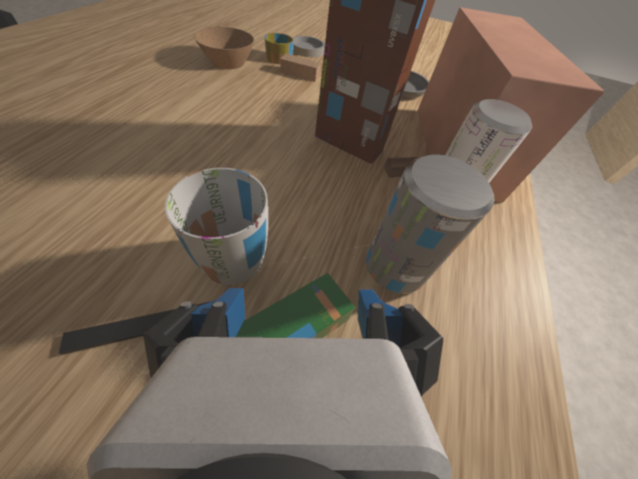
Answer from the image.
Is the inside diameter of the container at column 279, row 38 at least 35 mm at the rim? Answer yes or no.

yes

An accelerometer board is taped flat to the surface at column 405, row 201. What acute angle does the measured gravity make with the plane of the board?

0 degrees

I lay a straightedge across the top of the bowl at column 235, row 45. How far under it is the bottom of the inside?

38 mm

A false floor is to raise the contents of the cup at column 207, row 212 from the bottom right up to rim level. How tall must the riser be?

81 mm

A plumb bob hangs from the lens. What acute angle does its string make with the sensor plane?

53 degrees

